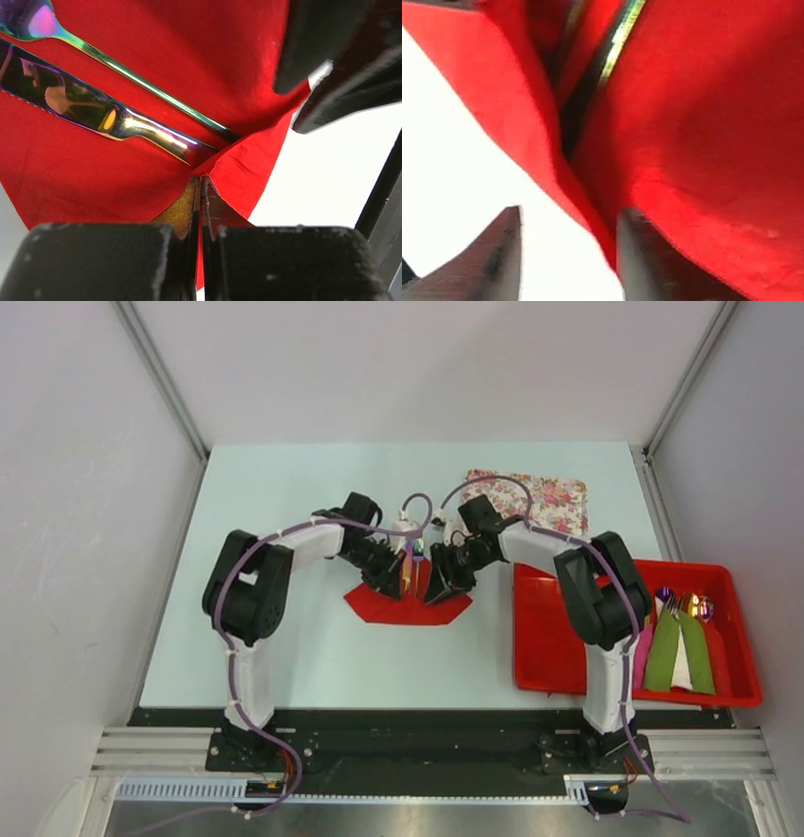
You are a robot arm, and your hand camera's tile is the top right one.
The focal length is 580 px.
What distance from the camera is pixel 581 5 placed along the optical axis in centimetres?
16.0

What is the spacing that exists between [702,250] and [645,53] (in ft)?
0.192

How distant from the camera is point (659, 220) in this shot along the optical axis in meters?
0.175

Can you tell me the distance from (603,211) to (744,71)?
0.076 m

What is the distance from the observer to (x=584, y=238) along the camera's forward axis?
209 mm

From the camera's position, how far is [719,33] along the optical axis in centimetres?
13.6

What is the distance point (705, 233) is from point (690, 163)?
21 millimetres

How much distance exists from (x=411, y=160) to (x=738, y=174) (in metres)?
0.186

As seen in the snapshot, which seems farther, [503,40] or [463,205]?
[463,205]

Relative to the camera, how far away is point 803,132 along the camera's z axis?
132mm

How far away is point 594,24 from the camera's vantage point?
6.30 inches

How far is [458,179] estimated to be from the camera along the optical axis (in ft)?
0.844

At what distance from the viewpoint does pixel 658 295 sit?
90mm

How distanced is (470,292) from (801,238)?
0.292 feet

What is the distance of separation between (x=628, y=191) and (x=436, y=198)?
5.35 inches

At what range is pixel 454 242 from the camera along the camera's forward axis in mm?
287

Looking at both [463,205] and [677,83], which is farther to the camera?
[463,205]

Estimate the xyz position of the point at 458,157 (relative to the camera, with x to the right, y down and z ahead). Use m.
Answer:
(-0.063, 0.003, 0.249)

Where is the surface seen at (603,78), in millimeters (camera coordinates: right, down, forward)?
(0, -21, 167)

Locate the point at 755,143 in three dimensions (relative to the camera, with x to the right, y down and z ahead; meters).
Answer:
(0.037, -0.002, 0.142)

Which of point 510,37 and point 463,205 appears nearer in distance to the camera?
point 510,37
